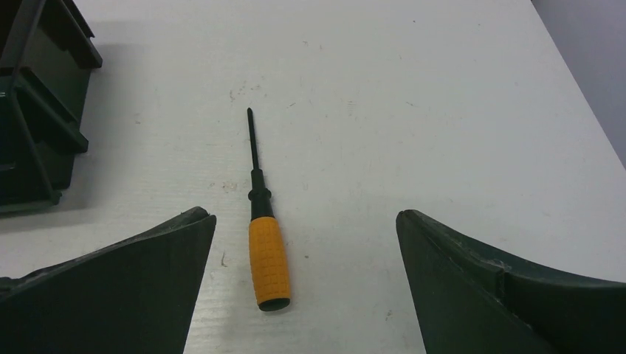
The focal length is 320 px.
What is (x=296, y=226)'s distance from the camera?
22.3 centimetres

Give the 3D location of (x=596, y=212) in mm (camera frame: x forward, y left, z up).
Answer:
(246, -222, -28)

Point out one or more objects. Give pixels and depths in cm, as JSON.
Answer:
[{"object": "screwdriver", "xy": [268, 258], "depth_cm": 19.0}]

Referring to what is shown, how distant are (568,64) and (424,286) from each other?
392mm

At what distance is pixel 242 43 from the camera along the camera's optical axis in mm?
310

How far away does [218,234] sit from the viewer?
0.216 metres

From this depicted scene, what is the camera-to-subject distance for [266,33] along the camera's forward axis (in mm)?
320

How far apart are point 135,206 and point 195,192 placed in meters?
0.042

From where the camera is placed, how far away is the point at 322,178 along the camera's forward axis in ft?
0.797

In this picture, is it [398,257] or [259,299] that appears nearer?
[259,299]

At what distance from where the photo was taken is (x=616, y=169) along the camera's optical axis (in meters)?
0.269

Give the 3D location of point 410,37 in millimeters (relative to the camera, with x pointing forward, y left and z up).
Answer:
(333, -104, 145)

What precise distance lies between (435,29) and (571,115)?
0.514 feet

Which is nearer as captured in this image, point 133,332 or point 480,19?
point 133,332

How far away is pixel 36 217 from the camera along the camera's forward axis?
0.213 meters

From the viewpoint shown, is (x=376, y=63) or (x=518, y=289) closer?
(x=518, y=289)

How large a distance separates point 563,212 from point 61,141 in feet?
1.208

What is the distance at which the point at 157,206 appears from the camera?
22.3 cm
